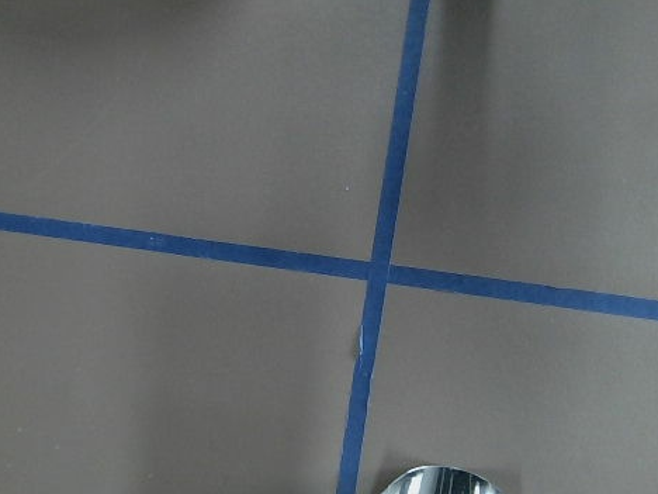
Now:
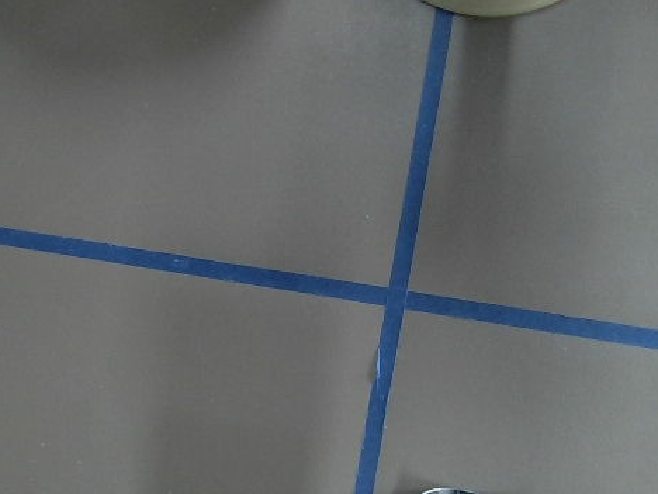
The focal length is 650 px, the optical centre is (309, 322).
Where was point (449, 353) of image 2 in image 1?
[433, 328]
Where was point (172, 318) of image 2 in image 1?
[149, 298]
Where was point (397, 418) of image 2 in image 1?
[381, 396]
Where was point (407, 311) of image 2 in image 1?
[389, 286]
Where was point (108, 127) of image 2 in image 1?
[79, 102]
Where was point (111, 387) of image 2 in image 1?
[88, 370]
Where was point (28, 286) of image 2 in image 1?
[1, 268]
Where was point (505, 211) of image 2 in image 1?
[489, 180]
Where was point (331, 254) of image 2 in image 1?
[310, 228]
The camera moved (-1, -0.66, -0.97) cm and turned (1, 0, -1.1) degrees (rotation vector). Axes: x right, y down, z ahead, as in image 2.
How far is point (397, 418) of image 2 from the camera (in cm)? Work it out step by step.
Same point in image 1: (381, 396)
Lens distortion: small
Corrected for the turn = (381, 396) rotated by (-1, 0, 1.1) degrees = (380, 409)
Shift in x = 380 - 397 = -17 px
Pixels from centre = 380 - 309 = 71 px
Depth = (focal length × move right - pixels from centre × move ahead) / shift = (650 × (-1) - 71 × (-0.97)) / (-17) = (-650 - (-68.87)) / (-17) = -581.13 / (-17) = 34.2 cm
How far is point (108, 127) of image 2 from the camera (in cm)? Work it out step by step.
Same point in image 1: (79, 102)
Lens distortion: small
Corrected for the turn = (79, 102) rotated by (-1, 0, 1.1) degrees = (84, 110)
Shift in x = 84 - 108 = -24 px
Pixels from centre = 84 - 309 = -225 px
Depth = (focal length × move right - pixels from centre × move ahead) / shift = (650 × (-1) - (-225) × (-0.97)) / (-24) = (-650 - 218.25) / (-24) = -868.25 / (-24) = 36.2 cm
